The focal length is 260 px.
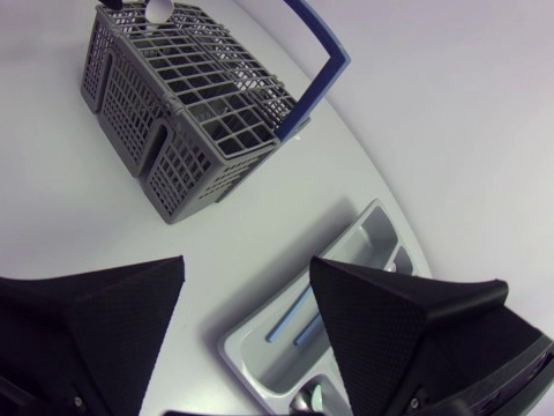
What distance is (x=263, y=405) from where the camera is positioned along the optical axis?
0.194m

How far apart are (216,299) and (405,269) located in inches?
13.83

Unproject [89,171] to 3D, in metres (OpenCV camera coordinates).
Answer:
(-0.184, -0.034, 0.209)

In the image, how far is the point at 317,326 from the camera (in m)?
0.298

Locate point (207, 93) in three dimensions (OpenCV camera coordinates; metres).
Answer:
(-0.054, -0.090, 0.187)

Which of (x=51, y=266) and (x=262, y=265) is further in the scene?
(x=262, y=265)

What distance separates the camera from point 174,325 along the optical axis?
205 mm

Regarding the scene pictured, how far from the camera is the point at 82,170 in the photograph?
8.05 inches

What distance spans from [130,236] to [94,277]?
17.8cm

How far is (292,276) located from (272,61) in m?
0.523

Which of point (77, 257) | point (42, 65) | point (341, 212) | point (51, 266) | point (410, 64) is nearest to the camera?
point (51, 266)

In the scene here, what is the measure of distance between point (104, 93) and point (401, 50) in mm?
645

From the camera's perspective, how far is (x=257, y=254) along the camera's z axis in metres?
0.301

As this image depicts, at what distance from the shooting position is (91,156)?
0.709ft

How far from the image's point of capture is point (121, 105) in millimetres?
195

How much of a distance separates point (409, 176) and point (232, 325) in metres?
0.588

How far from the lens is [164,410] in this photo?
15.9cm

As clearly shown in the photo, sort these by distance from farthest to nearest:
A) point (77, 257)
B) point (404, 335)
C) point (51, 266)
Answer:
point (77, 257), point (51, 266), point (404, 335)

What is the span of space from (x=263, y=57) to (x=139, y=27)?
1.506 ft

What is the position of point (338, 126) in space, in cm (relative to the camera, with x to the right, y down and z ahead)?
(15.9, -20.3, 62.9)

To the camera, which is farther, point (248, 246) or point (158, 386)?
point (248, 246)

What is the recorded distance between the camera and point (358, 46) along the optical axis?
0.577 meters
